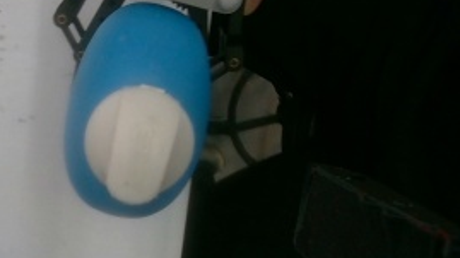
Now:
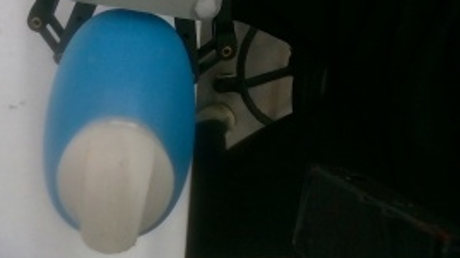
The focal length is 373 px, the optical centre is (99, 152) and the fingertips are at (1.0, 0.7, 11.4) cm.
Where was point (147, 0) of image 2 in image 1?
out of view
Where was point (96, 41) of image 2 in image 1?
[126, 24]
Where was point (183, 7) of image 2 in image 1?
out of view
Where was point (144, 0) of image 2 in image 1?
out of view
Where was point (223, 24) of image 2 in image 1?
[233, 36]
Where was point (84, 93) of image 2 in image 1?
[114, 64]
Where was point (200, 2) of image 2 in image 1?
out of view
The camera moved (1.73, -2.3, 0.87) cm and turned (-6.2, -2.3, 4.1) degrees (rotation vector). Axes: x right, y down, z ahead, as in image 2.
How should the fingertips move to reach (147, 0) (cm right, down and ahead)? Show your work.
Match in image 1: out of view, so can't triangulate
Depth by eye ≈ 14.4 cm
Right of the camera = (x - centre x) * depth / focal length = (147 - 99) * 14.4 / 373 = 1.9 cm
Down from the camera = (y - centre y) * depth / focal length = (0 - 152) * 14.4 / 373 = -5.9 cm
From the fingertips = (right, down, depth) - fingertips = (1.9, -5.9, 14.4) - (1.0, 0.7, 11.4) = (0.9, -6.6, 3.0) cm
Between the fingers? no
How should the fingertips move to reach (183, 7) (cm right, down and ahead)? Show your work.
Match in image 1: out of view, so can't triangulate
Depth by eye ≈ 14.2 cm
Right of the camera = (x - centre x) * depth / focal length = (183 - 99) * 14.2 / 373 = 3.2 cm
Down from the camera = (y - centre y) * depth / focal length = (7 - 152) * 14.2 / 373 = -5.5 cm
From the fingertips = (right, down, depth) - fingertips = (3.2, -5.5, 14.2) - (1.0, 0.7, 11.4) = (2.2, -6.2, 2.8) cm
Between the fingers? no
